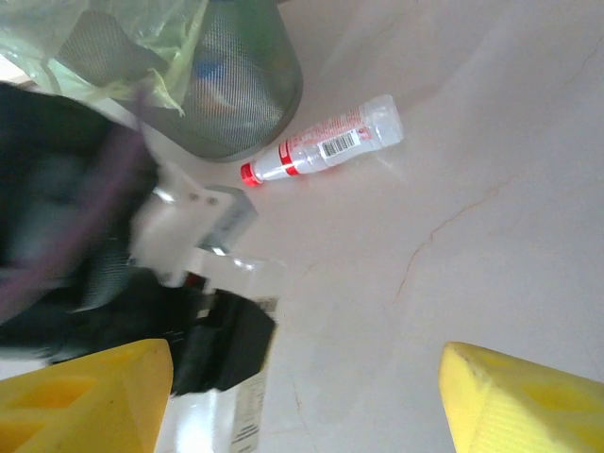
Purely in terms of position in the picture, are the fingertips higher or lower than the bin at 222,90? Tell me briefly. In the picture, the fingertips appear lower than the bin at 222,90.
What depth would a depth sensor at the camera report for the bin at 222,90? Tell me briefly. About 39.5 cm.
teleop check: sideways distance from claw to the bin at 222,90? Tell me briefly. That's 8.8 cm left.
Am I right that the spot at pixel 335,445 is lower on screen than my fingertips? Yes.
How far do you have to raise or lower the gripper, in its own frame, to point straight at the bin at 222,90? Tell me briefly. That's 2.5 cm up, gripper frame.
